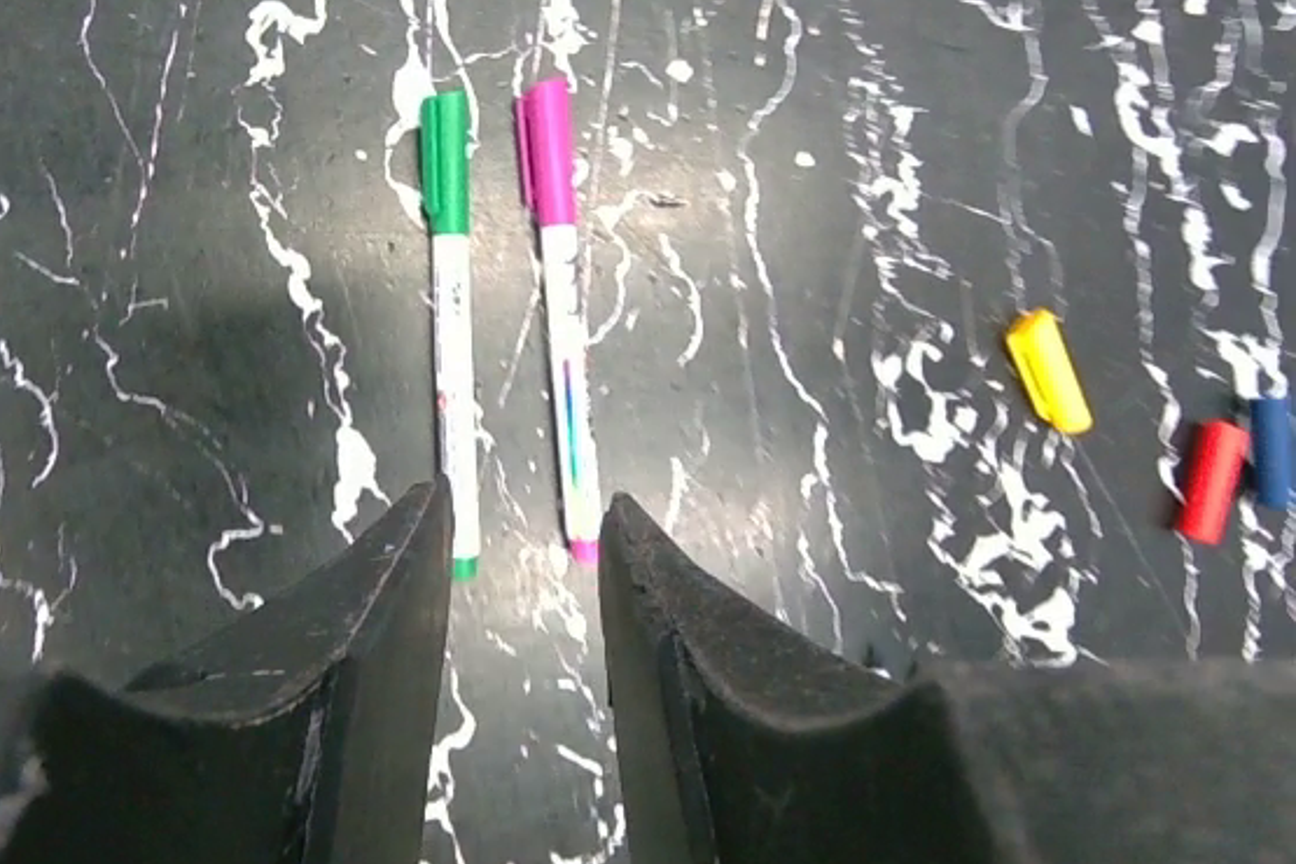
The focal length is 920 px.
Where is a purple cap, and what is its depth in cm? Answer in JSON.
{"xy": [545, 148], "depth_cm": 26.1}
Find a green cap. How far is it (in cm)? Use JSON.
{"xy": [442, 117], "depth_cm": 25.4}
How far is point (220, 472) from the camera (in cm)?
26.1
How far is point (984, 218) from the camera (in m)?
0.301
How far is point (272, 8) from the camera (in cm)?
25.2
